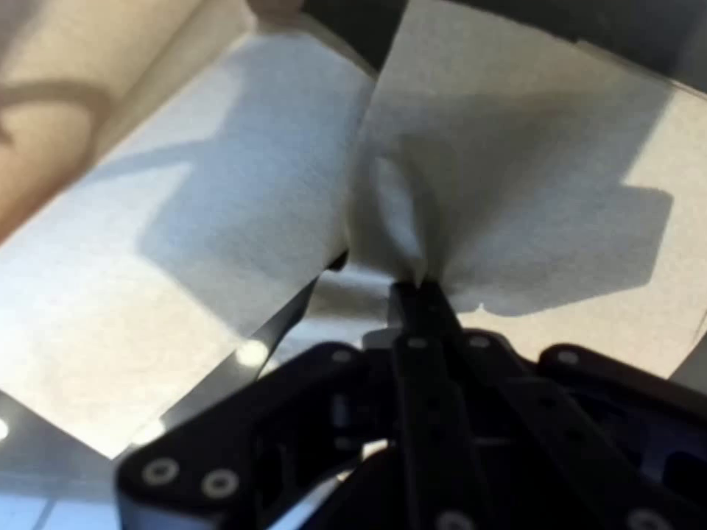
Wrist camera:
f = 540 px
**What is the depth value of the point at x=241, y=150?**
14.9 cm

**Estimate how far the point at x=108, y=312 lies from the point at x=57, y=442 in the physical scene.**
6.8 cm

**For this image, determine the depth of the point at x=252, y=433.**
9.3 cm

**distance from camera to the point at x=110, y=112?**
14.7 cm

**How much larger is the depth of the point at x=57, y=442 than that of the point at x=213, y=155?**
5.0 cm

